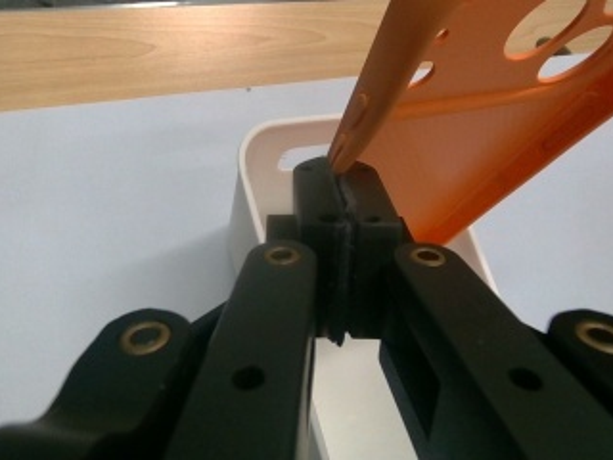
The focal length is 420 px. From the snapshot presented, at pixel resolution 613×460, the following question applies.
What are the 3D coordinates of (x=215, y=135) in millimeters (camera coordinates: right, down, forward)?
(-60, -62, 273)

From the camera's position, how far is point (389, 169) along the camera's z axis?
138mm

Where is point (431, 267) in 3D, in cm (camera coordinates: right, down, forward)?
(2.4, 0.7, 7.9)

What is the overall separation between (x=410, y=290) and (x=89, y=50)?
0.313 metres

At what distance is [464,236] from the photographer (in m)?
0.187

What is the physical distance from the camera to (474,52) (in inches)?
4.02

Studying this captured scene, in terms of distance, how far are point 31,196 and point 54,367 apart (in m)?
0.095

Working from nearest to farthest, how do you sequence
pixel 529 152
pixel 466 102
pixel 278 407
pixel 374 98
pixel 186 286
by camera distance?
pixel 278 407 → pixel 374 98 → pixel 466 102 → pixel 529 152 → pixel 186 286

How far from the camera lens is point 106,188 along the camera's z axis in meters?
0.242

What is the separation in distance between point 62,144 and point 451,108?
22.5 cm

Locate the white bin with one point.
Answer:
(255, 173)

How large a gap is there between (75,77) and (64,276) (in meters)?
0.148

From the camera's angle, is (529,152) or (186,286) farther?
(186,286)

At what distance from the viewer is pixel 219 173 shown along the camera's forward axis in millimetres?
265

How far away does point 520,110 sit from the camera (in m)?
0.132

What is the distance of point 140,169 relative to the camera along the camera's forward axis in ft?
0.824

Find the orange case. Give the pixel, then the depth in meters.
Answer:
[512, 115], 0.134 meters

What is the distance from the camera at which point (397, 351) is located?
84 mm

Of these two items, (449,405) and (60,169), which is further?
(60,169)
